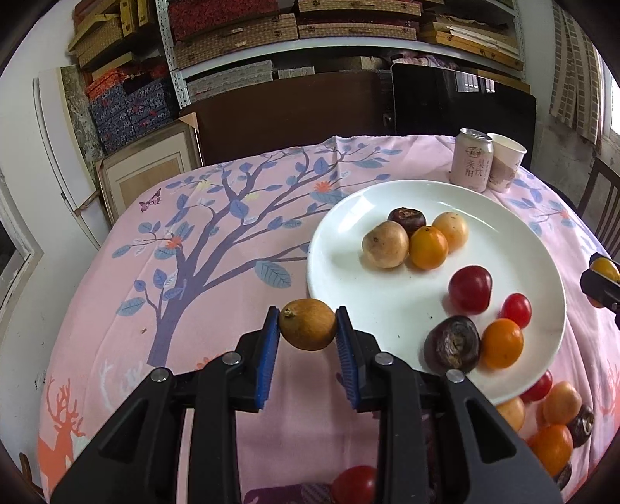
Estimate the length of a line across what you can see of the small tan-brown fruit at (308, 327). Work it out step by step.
Actual size ≈ 2.6 cm
Opposite edges: (308, 297), (308, 351)
Size in the image = 351 - 297 = 54 px
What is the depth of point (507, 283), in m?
0.175
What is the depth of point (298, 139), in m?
0.964
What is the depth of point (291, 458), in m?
0.115
